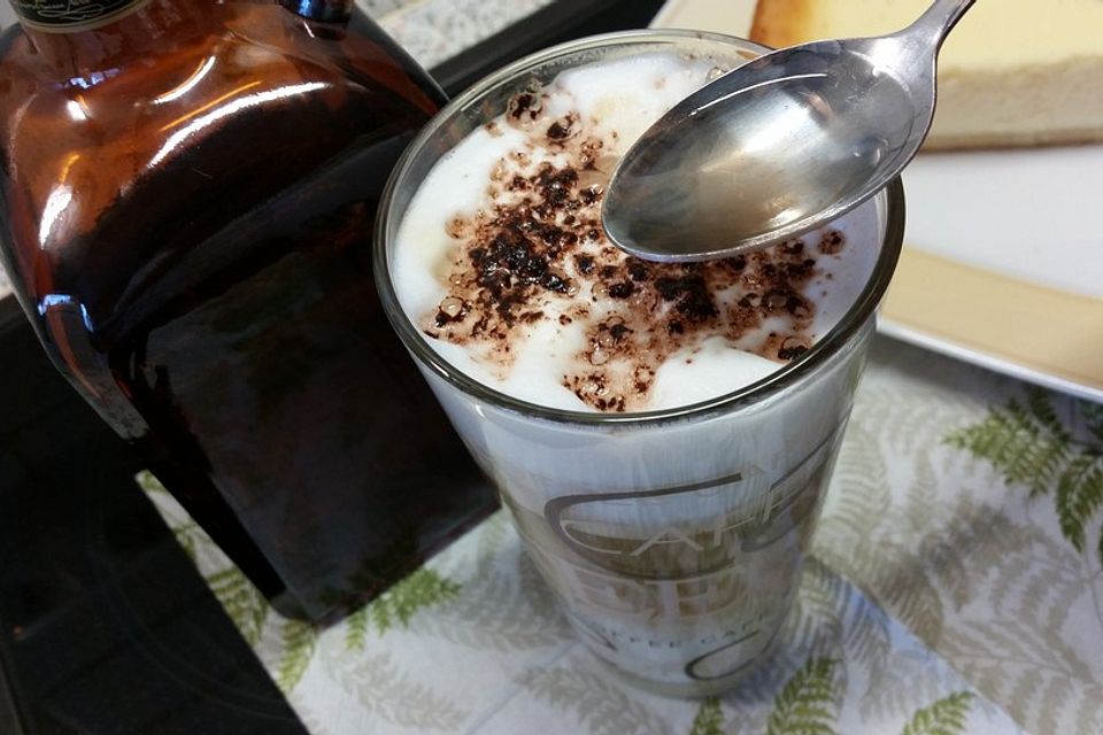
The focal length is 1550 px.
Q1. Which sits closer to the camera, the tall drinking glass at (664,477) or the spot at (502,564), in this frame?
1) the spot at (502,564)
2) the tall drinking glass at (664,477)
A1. 2)

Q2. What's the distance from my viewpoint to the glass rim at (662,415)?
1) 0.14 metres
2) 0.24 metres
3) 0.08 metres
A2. 2)

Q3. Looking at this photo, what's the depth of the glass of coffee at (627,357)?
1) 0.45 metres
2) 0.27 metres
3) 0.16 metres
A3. 2)

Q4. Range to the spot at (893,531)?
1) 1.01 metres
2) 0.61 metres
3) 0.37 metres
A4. 3)

